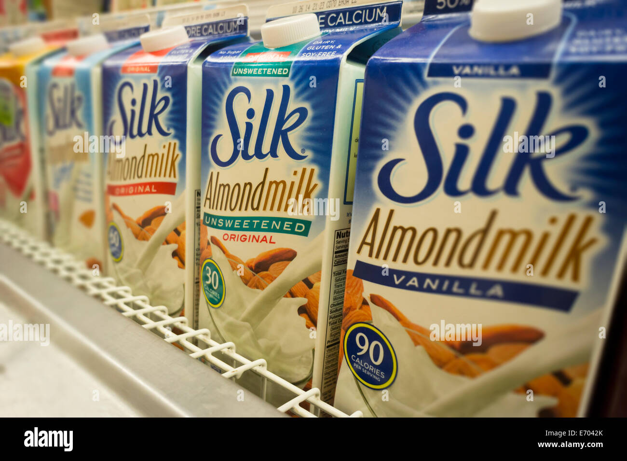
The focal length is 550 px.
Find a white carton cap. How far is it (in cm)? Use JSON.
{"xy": [290, 30], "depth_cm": 35.3}
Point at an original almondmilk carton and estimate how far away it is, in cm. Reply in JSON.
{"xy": [160, 153], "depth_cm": 41.8}
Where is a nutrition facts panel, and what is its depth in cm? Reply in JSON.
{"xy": [335, 312], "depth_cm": 34.1}
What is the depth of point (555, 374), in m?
0.26
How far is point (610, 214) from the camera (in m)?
0.24
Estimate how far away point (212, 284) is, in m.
0.40
